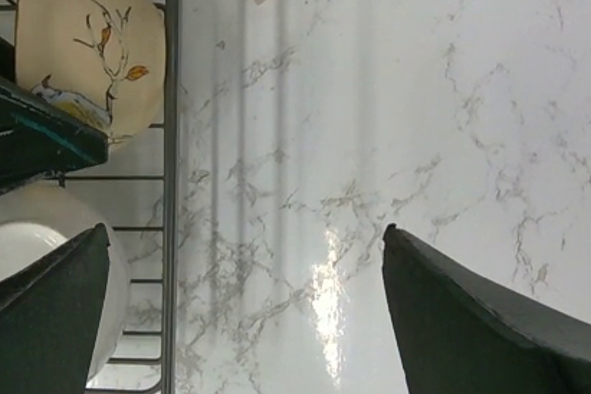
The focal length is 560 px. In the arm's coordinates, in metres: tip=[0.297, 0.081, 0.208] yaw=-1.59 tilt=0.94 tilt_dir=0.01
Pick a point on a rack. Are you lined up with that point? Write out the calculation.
Rack: pixel (170, 250)
Going straight down, the gripper lands at: (262, 221)
Error right in the picture ≈ -0.055 m
Error up in the picture ≈ -0.017 m
Picture right, in the arm's axes = (cos(yaw), sin(yaw)) = (cos(-1.59), sin(-1.59)) = (-0.019, -1.000)
Picture up, in the arm's axes = (-sin(yaw), cos(yaw)) = (1.000, -0.019)
Move = error right × picture right + error up × picture up = -0.055 × (-0.019, -1.000) + (-0.017) × (1.000, -0.019) = (-0.016, 0.055) m
Goal = tip + move = (0.297, 0.081) + (-0.016, 0.055) = (0.281, 0.136) m
Distance to move = √((-0.016)² + 0.055²) = 0.057 m
Lined up (within 0.02 m)? 0.057 ≥ 0.02, so no
